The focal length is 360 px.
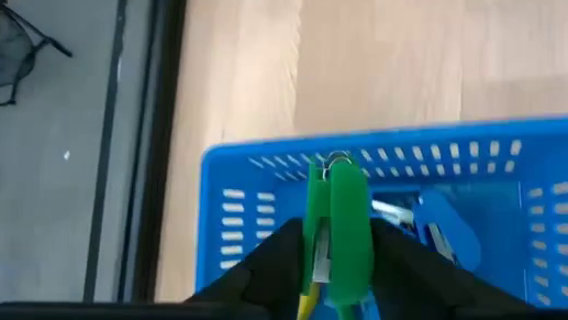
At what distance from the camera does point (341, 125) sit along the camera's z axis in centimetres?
20.2

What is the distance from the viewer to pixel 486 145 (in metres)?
0.127

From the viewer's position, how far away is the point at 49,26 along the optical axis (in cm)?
195.2

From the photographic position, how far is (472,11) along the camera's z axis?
17.7cm

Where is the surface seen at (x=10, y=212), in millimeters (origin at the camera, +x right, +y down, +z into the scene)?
(-1398, 272, 1864)

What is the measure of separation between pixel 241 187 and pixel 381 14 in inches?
4.89

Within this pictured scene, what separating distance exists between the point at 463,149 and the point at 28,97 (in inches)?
91.83

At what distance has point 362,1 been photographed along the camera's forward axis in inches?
8.16

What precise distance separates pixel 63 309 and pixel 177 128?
234 mm

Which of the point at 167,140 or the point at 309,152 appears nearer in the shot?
the point at 309,152

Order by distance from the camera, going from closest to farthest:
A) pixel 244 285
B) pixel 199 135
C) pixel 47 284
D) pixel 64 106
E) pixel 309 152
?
pixel 244 285 < pixel 309 152 < pixel 199 135 < pixel 47 284 < pixel 64 106

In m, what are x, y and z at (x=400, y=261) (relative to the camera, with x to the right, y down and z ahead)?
(0.026, 0.022, 0.076)

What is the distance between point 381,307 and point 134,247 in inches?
7.88

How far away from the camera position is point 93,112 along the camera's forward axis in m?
1.671

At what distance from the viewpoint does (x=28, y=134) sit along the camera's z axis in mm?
1897

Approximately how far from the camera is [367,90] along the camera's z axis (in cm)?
19.7

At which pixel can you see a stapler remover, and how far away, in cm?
(341,229), 9.0 cm

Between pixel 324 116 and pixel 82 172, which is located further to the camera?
pixel 82 172
